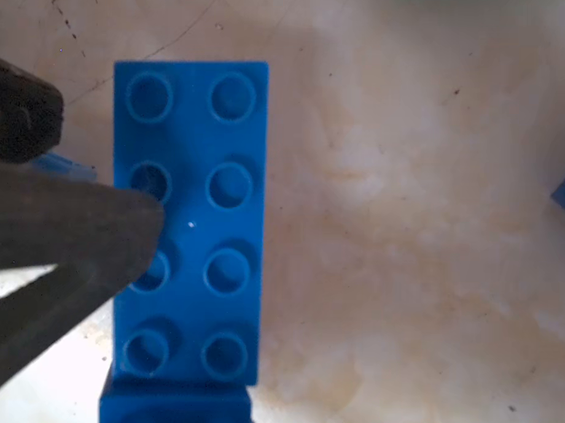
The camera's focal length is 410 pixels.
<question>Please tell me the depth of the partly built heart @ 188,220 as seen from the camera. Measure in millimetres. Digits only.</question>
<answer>84</answer>
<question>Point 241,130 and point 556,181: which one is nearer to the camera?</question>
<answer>point 241,130</answer>
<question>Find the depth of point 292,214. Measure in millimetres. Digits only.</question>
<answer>150</answer>
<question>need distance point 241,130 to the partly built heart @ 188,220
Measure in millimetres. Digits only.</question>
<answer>21</answer>
